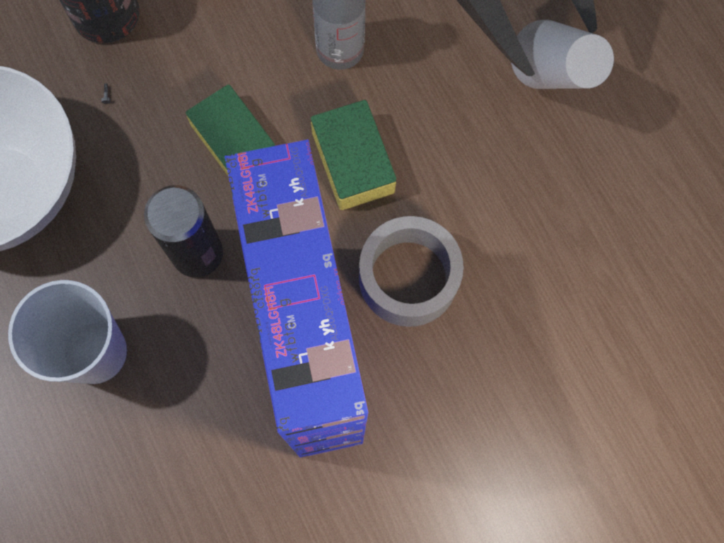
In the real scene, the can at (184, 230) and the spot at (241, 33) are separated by 30 centimeters, point to point.
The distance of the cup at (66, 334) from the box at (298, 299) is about 36 centimeters.
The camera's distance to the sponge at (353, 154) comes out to 93 centimeters.
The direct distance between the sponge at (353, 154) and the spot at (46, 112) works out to 31 centimeters.
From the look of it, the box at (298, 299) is 64 centimeters from the camera.
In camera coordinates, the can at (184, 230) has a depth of 81 centimeters.
